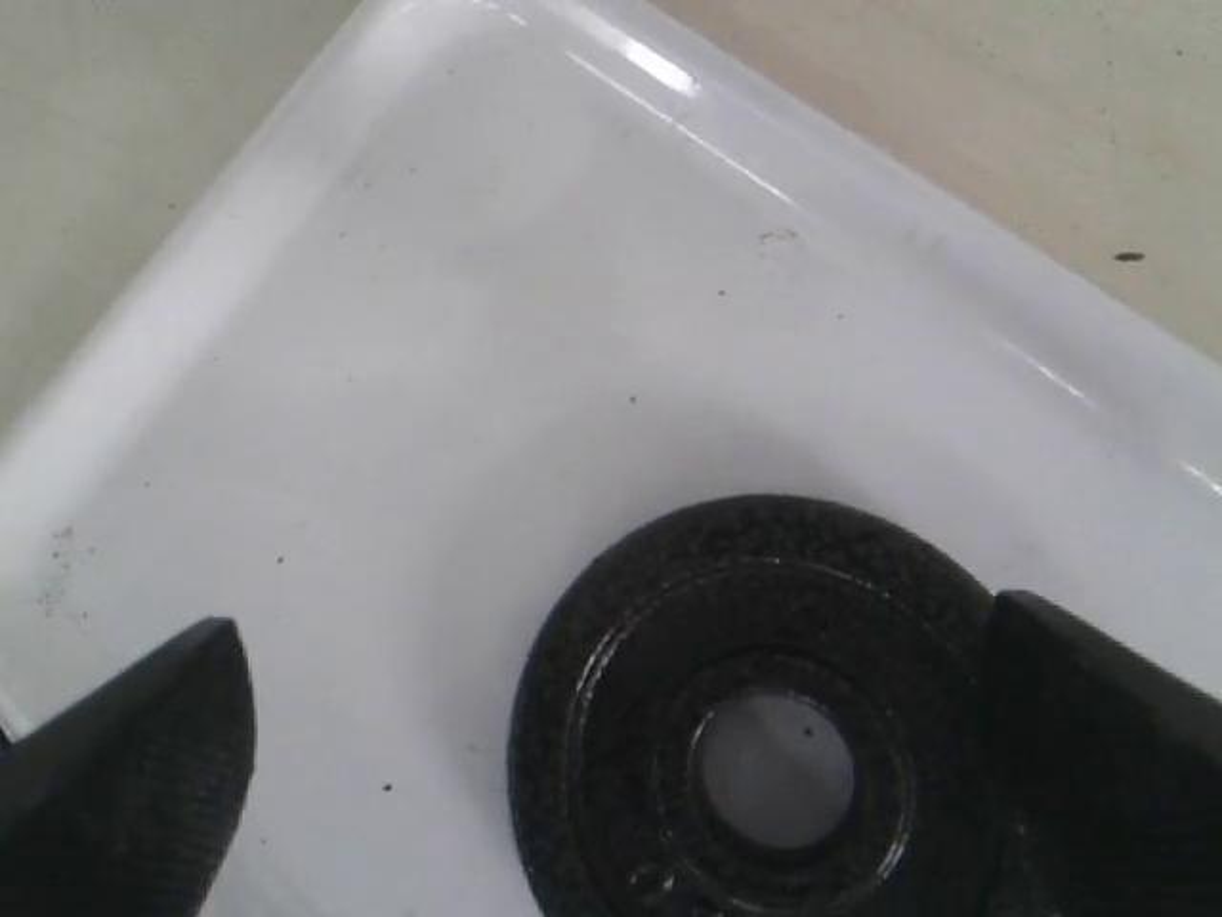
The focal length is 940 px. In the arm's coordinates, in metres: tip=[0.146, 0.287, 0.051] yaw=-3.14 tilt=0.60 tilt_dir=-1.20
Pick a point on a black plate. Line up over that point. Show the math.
Black plate: pixel (631, 690)
Going straight down, the gripper lands at: (670, 663)
Error right in the image ≈ -0.007 m
Error up in the image ≈ -0.005 m
Image right, in the arm's axes = (cos(yaw), sin(yaw)) = (cos(-3.14), sin(-3.14)) = (-1.000, -0.002)
Image up, in the arm's axes = (-sin(yaw), cos(yaw)) = (0.002, -1.000)
Move = error right × image right + error up × image up = -0.007 × (-1.000, -0.002) + (-0.005) × (0.002, -1.000) = (0.007, 0.005) m
Goal = tip + move = (0.146, 0.287) + (0.007, 0.005) = (0.153, 0.292) m
Distance to move = √(0.007² + 0.005²) = 0.009 m
Lined up before moving (within 0.02 m)? 0.009 < 0.02, so yes
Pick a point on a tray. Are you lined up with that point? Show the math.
Tray: pixel (382, 289)
Going straight down, the gripper lands at: (670, 663)
Error right in the image ≈ -0.065 m
Error up in the image ≈ 0.075 m
Image right, in the arm's axes = (cos(yaw), sin(yaw)) = (cos(-3.14), sin(-3.14)) = (-1.000, -0.002)
Image up, in the arm's axes = (-sin(yaw), cos(yaw)) = (0.002, -1.000)
Move = error right × image right + error up × image up = -0.065 × (-1.000, -0.002) + 0.075 × (0.002, -1.000) = (0.065, -0.075) m
Goal = tip + move = (0.146, 0.287) + (0.065, -0.075) = (0.211, 0.212) m
Distance to move = √(0.065² + (-0.075)²) = 0.099 m
Lined up (within 0.02 m)? 0.099 ≥ 0.02, so no
